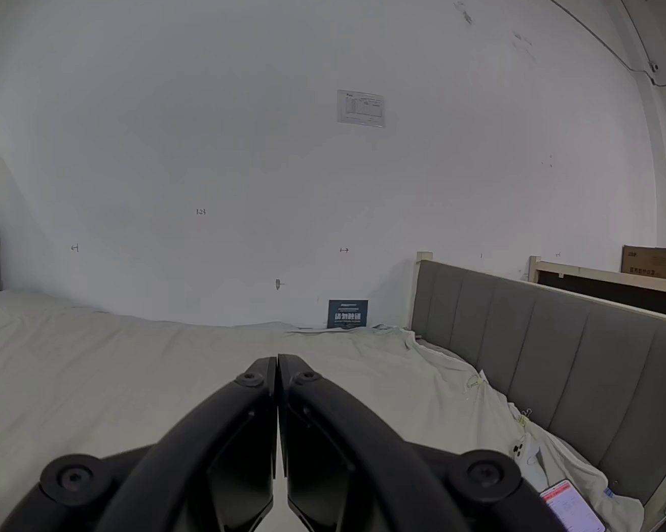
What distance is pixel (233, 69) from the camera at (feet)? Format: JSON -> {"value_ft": 3.3}
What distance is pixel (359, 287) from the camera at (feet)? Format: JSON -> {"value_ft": 4.2}
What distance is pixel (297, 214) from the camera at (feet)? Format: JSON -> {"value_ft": 3.8}
